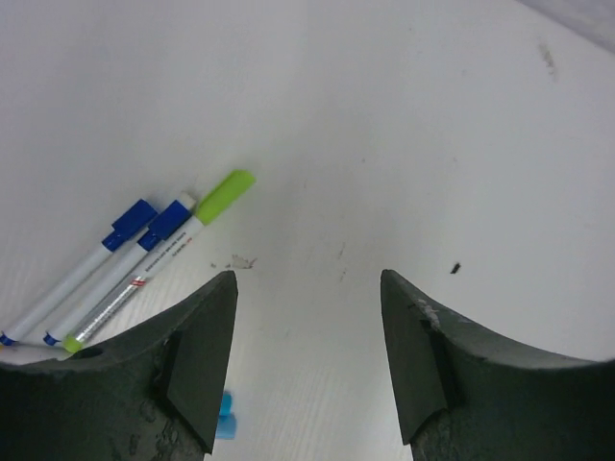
(1) closest to cam between the spot at pixel (103, 155) and the spot at pixel (328, 56)?
Solution: The spot at pixel (103, 155)
(2) If you measured from the camera, how much farther would the spot at pixel (544, 327) be than the spot at pixel (159, 154)? A rough figure will do. Say it as you would aloud.
Solution: Six centimetres
(3) Report the depth value at the spot at pixel (405, 262). A rough figure will do. Say it as you would aloud.
Solution: Twenty-six centimetres
(4) Is the separation between the spot at pixel (149, 80) and the camera under 9.4 centimetres? Return a boolean.
Solution: False
(5) Work out how far the spot at pixel (341, 164) is from the camera's viewpoint. A rough figure will do. Say it as you would aloud.
Solution: Twenty-six centimetres
